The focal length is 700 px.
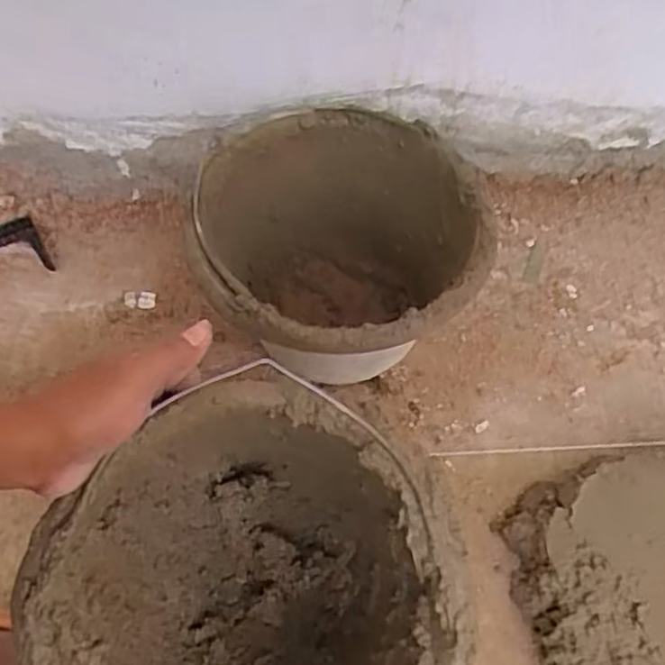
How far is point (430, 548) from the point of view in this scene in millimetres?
406

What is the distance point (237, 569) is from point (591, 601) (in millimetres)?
278

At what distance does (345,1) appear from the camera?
0.59 m

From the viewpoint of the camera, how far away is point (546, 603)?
1.816ft

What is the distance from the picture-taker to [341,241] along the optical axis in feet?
2.51

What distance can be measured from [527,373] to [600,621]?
245 millimetres

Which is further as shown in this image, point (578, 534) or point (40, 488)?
point (578, 534)

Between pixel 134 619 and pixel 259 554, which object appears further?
pixel 259 554

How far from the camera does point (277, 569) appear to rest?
543 mm

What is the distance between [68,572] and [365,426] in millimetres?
189

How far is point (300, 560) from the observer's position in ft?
1.78

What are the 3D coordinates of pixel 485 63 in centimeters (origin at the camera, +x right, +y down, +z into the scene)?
(15.0, -26.5, 68.9)

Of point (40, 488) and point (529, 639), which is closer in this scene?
point (40, 488)

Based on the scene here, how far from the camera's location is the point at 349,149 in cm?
67.1

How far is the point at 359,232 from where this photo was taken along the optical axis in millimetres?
761

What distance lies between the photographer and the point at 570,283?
0.77 meters

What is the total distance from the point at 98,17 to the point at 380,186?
0.31m

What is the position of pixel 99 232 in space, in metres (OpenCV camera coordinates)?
(-0.278, -0.120, 0.837)

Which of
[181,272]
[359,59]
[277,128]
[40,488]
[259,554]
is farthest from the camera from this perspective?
[181,272]

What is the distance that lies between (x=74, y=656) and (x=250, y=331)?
0.796ft

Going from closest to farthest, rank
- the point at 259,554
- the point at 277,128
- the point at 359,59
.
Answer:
the point at 259,554 < the point at 277,128 < the point at 359,59

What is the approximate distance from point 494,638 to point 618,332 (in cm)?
34.3

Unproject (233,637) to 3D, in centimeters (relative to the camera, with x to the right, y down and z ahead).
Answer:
(-7.3, 22.6, 51.9)
